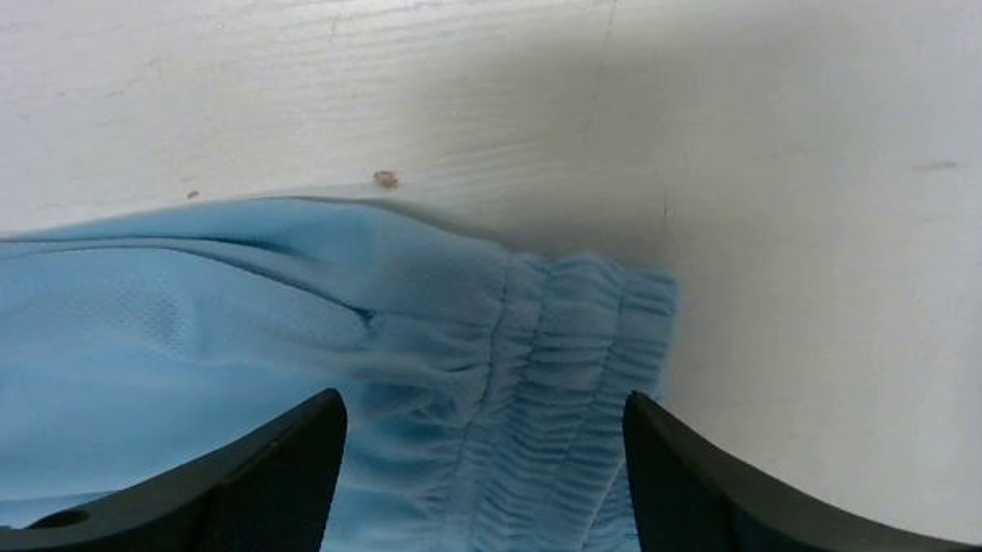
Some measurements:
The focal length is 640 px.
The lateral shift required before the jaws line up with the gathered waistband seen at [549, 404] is 1.7 centimeters right.
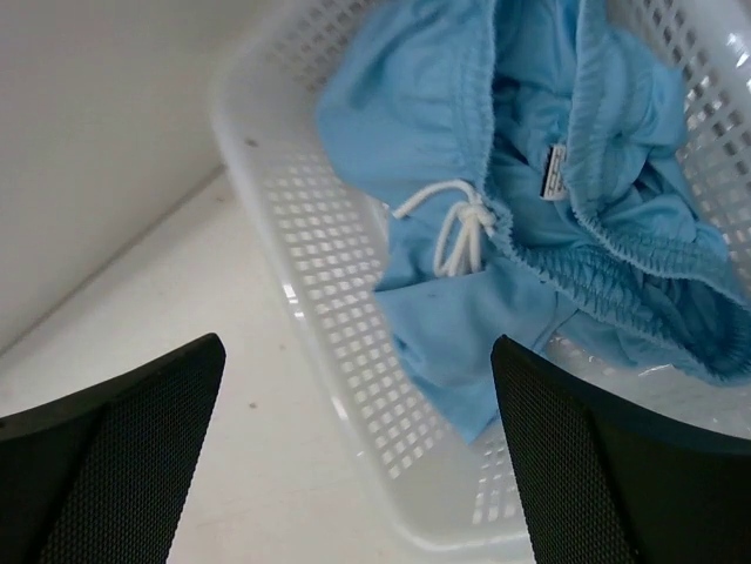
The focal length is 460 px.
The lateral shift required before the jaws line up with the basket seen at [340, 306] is 1.9 centimeters left.
